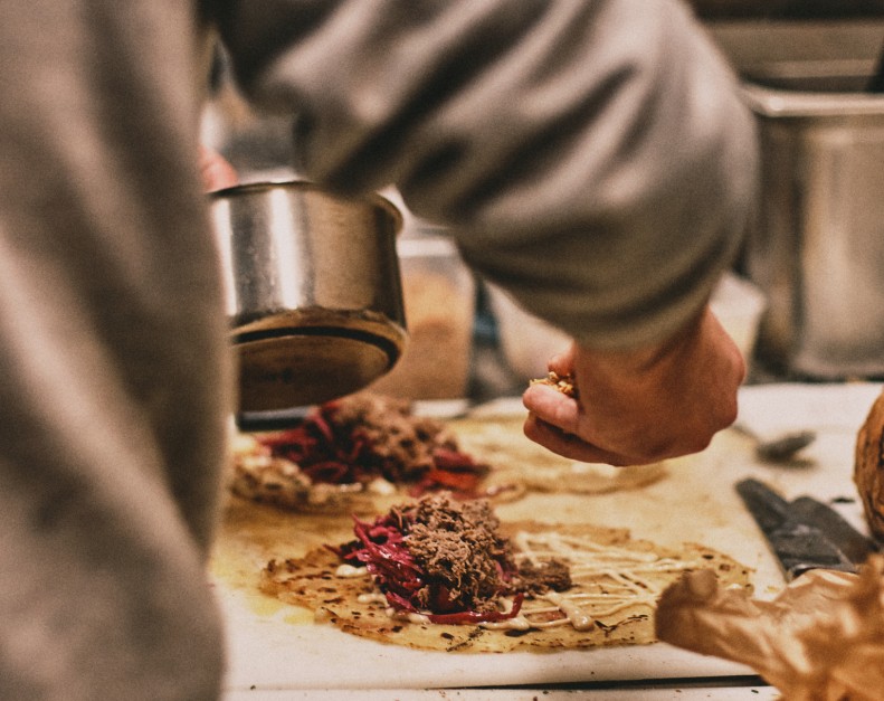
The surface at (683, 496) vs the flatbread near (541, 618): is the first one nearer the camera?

No.

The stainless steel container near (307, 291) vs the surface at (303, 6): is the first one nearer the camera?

No.

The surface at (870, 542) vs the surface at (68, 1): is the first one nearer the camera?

No.

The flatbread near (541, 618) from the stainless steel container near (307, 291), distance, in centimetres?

Around 23.3 centimetres.

